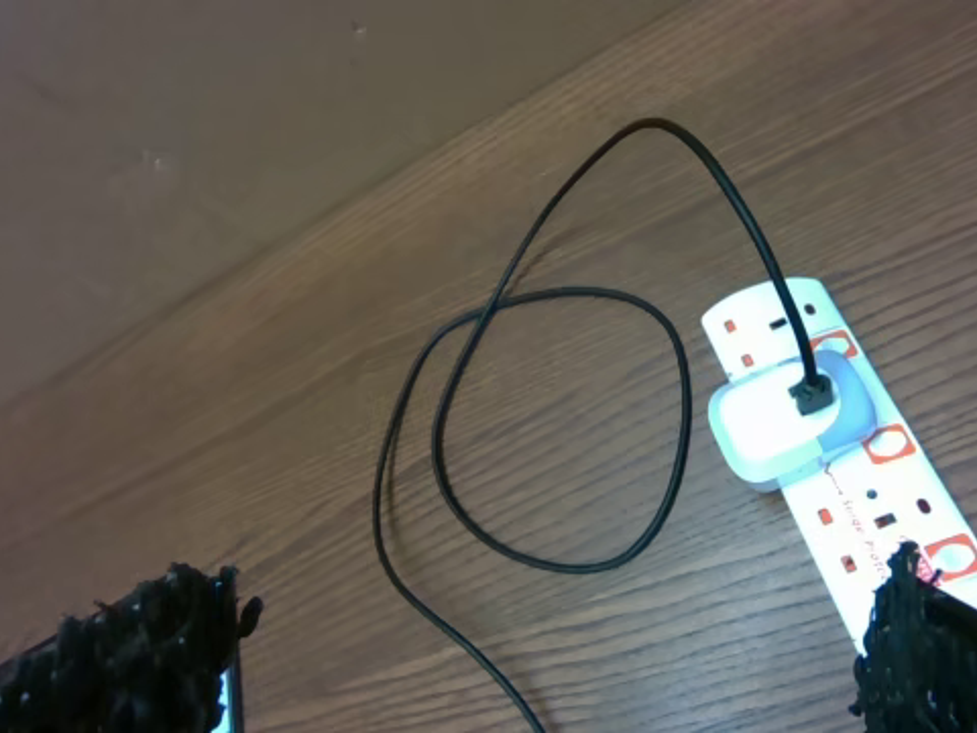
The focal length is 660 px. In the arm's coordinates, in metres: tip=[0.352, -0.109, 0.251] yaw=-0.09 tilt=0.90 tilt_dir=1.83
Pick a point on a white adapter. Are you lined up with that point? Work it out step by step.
White adapter: at (776, 416)
Spot straight below the gripper: (767, 631)
Gap right in the image ≈ 0.020 m
Gap up in the image ≈ 0.088 m
Image right, in the arm's axes = (cos(yaw), sin(yaw)) = (cos(-0.09), sin(-0.09)) = (0.996, -0.090)
Image up, in the arm's axes = (-sin(yaw), cos(yaw)) = (0.090, 0.996)
Move = gap right × image right + gap up × image up = 0.020 × (0.996, -0.090) + 0.088 × (0.090, 0.996) = (0.028, 0.086) m
Target = tip + move = (0.352, -0.109) + (0.028, 0.086) = (0.380, -0.023) m
Length of the move = √(0.028² + 0.086²) = 0.090 m
Lined up (within 0.02 m)? 0.090 ≥ 0.02, so no
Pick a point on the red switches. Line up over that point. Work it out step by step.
Red switches: at (888, 440)
Spot straight below the gripper: (767, 631)
Gap right in the image ≈ 0.066 m
Gap up in the image ≈ 0.081 m
Image right, in the arm's axes = (cos(yaw), sin(yaw)) = (cos(-0.09), sin(-0.09)) = (0.996, -0.090)
Image up, in the arm's axes = (-sin(yaw), cos(yaw)) = (0.090, 0.996)
Move = gap right × image right + gap up × image up = 0.066 × (0.996, -0.090) + 0.081 × (0.090, 0.996) = (0.073, 0.075) m
Target = tip + move = (0.352, -0.109) + (0.073, 0.075) = (0.425, -0.034) m
Length of the move = √(0.073² + 0.075²) = 0.105 m
Lined up already (within 0.02 m)? 0.105 ≥ 0.02, so no
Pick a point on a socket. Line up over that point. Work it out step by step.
Socket: at (868, 489)
Spot straight below the gripper: (767, 631)
Gap right in the image ≈ 0.054 m
Gap up in the image ≈ 0.059 m
Image right, in the arm's axes = (cos(yaw), sin(yaw)) = (cos(-0.09), sin(-0.09)) = (0.996, -0.090)
Image up, in the arm's axes = (-sin(yaw), cos(yaw)) = (0.090, 0.996)
Move = gap right × image right + gap up × image up = 0.054 × (0.996, -0.090) + 0.059 × (0.090, 0.996) = (0.059, 0.054) m
Target = tip + move = (0.352, -0.109) + (0.059, 0.054) = (0.411, -0.055) m
Length of the move = √(0.059² + 0.054²) = 0.080 m
Lined up already (within 0.02 m)? 0.080 ≥ 0.02, so no
